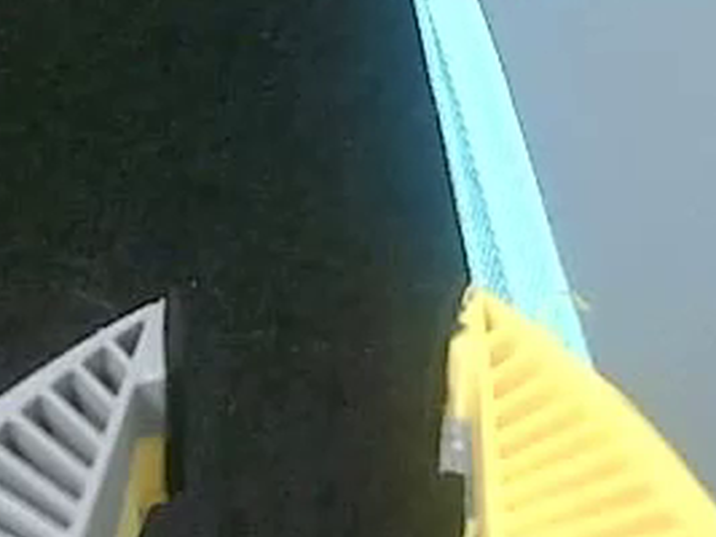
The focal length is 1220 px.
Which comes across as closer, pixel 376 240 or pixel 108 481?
pixel 108 481

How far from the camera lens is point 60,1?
10.85 inches

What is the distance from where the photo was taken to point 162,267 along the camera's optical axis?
237 millimetres

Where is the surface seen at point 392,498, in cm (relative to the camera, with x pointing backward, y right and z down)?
(-21.4, 0.6, 3.9)

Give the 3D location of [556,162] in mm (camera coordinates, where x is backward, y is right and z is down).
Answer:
(-251, 41, -22)

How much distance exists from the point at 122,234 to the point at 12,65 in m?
0.053

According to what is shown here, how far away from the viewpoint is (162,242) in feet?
0.787

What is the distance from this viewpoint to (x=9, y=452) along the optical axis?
104 millimetres

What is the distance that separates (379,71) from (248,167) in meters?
0.041

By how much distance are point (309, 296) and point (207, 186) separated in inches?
1.32

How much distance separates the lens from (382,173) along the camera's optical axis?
25.5 centimetres

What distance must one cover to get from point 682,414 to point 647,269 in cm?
3.1

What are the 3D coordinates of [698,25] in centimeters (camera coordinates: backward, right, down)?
(-27.5, 7.7, -5.5)

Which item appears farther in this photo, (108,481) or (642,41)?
(642,41)

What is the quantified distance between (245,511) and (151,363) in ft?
0.321

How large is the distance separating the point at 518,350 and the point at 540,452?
0.016 m

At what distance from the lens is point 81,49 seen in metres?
0.268

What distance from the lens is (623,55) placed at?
0.267m

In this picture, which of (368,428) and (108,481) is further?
(368,428)

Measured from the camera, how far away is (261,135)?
0.258m

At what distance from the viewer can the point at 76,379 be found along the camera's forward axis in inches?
4.49
